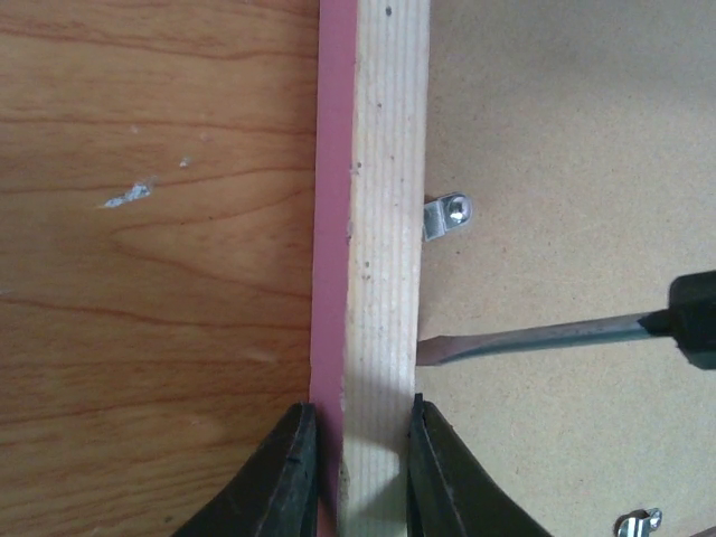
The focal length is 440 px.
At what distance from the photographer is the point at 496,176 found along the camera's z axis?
10.8 cm

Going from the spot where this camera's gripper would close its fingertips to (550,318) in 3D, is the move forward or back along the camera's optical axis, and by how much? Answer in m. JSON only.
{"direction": "forward", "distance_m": 0.023}

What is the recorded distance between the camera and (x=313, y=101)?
93mm

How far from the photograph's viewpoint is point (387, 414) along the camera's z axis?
8.3 cm

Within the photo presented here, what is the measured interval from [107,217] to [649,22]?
5.90 inches

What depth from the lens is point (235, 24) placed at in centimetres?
8.6

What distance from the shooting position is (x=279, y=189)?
3.61 inches

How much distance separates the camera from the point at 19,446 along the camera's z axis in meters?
0.077

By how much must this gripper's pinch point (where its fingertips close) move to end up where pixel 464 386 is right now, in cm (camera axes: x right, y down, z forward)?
(2.6, -0.6, 1.4)

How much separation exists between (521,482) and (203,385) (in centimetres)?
9.0

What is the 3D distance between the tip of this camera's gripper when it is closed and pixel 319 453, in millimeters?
11

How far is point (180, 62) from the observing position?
82 mm

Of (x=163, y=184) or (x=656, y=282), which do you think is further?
(x=656, y=282)

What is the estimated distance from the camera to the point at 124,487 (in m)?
0.084

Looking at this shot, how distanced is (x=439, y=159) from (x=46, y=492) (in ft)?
0.338

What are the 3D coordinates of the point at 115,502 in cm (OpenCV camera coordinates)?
(-4.6, 4.5, 8.4)

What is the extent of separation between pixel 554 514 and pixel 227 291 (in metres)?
0.113

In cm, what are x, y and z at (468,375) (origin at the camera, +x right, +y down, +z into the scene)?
(2.8, 2.6, 10.9)

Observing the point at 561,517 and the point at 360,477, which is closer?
the point at 360,477

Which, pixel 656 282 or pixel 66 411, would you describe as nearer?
pixel 66 411

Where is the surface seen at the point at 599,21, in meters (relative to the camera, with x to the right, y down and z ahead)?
(0.066, -0.067, 0.116)

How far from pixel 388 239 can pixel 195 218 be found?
3.8cm

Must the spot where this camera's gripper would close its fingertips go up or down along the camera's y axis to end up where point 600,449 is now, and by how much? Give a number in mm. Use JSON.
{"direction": "down", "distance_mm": 19}

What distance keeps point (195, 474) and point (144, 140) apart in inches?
2.65

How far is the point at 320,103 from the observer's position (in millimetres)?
92
